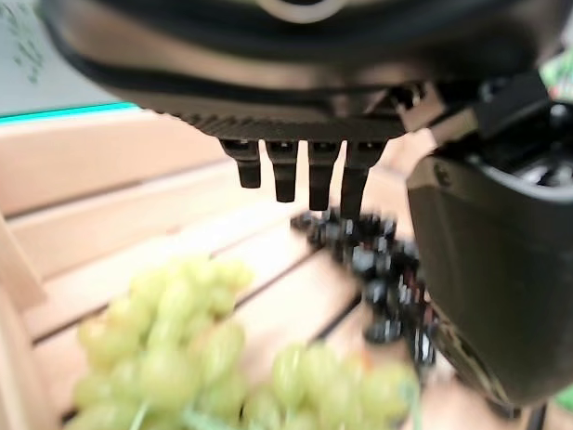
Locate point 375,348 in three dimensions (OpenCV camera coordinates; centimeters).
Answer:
(5.7, 8.5, 17.3)

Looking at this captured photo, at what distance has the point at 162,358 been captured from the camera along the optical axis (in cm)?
12.9

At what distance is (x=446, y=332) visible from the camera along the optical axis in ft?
0.274

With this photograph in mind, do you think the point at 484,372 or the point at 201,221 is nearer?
the point at 484,372

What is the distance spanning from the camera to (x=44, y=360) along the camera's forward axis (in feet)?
0.554

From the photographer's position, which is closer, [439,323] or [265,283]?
[439,323]

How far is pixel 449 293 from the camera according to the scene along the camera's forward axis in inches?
2.99

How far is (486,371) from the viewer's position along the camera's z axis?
0.246 feet

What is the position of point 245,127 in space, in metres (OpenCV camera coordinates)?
(-0.011, -0.023, 0.075)

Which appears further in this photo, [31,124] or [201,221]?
[201,221]

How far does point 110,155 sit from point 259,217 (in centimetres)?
14.1

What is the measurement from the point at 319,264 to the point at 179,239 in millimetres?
133

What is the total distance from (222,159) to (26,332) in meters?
0.214

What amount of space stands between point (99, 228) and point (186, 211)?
0.077 metres

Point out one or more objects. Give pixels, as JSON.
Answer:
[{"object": "black grapes", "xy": [383, 279]}]

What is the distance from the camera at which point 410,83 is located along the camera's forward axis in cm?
5.2

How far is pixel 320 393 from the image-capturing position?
0.451 ft

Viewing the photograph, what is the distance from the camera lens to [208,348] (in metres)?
0.150
